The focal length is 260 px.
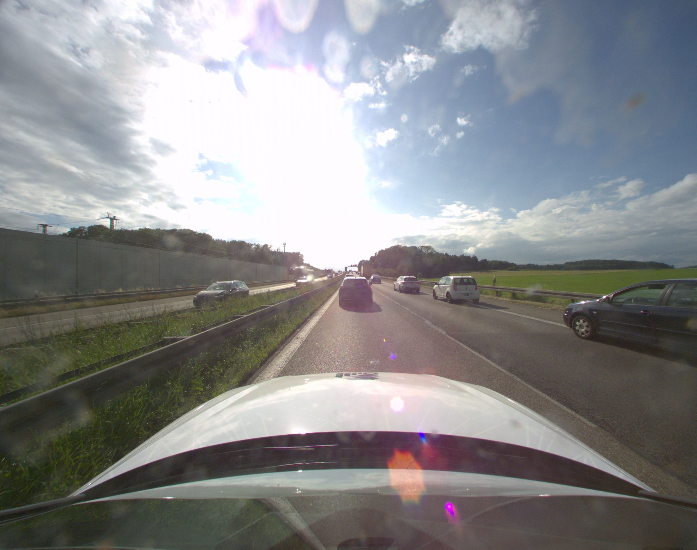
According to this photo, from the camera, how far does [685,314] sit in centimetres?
429

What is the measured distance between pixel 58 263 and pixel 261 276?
49.8 metres

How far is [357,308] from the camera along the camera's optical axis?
480 inches

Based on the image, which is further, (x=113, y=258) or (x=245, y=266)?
(x=245, y=266)

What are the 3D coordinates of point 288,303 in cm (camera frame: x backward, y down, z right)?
(-930, 105, -231)

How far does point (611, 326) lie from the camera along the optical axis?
17.9 ft

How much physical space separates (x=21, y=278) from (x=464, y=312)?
31100 millimetres

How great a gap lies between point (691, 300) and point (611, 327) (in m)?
1.23

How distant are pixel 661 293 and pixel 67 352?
963 cm

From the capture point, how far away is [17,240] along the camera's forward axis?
770 inches

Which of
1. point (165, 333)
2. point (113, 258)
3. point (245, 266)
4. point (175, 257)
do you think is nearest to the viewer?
point (165, 333)

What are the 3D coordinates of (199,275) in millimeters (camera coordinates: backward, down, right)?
(-42926, 362, -25280)

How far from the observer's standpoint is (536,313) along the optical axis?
10083 millimetres

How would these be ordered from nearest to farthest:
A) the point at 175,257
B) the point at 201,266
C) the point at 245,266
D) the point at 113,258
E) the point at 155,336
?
the point at 155,336
the point at 113,258
the point at 175,257
the point at 201,266
the point at 245,266

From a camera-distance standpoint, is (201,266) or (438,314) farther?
(201,266)

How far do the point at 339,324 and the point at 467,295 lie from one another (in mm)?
8281

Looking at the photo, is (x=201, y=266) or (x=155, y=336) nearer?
(x=155, y=336)

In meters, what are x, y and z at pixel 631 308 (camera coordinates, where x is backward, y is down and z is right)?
(-5.09, 0.68, 5.42)

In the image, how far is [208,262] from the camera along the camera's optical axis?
150 ft

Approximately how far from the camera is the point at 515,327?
24.1 feet

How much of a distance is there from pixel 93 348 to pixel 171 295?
28.6 meters

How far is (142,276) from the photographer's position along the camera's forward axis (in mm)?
31162

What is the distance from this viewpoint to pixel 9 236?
62.7ft
